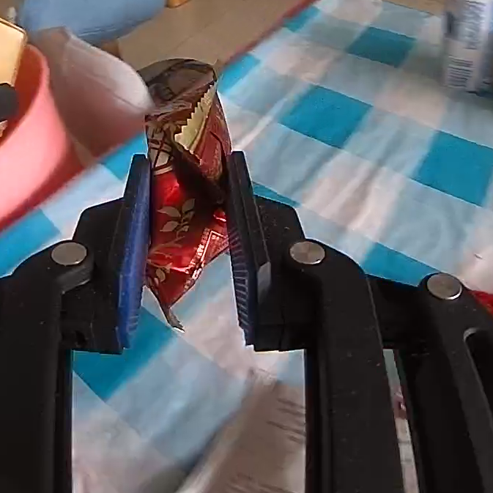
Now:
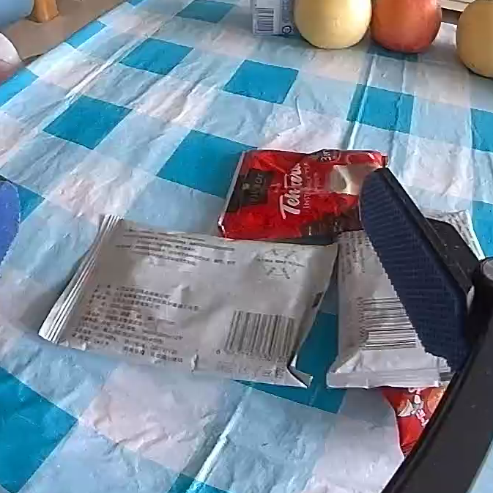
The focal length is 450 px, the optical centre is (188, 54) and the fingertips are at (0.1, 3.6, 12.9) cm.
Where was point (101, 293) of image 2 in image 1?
[240, 486]
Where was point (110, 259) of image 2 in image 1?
[258, 440]
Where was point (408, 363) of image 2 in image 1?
out of view
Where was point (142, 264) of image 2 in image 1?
[297, 457]
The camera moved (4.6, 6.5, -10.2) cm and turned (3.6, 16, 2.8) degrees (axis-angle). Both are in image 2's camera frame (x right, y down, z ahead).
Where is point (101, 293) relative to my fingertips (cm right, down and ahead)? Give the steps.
Same point in image 1: (240, 486)
Lens distortion: too large to triangulate
Depth ≈ 21.9 cm
Right of the camera ≈ -4.8 cm
Down from the camera ≈ 13.1 cm
From the fingertips = (right, down, depth) - fingertips = (-4.8, 13.1, 21.9) - (0.1, 3.6, 12.9) = (-4.9, 9.5, 9.0) cm
If I closed now, would that point be between the fingertips? no
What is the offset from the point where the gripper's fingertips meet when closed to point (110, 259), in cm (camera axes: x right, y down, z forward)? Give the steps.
Same point in image 1: (258, 440)
Lens distortion: too large to triangulate
Depth ≈ 24.1 cm
Right of the camera ≈ -4.5 cm
Down from the camera ≈ 12.0 cm
From the fingertips = (right, down, depth) - fingertips = (-4.5, 12.0, 24.1) - (0.1, 3.6, 12.9) = (-4.6, 8.4, 11.2) cm
If I closed now, would that point be between the fingertips? no
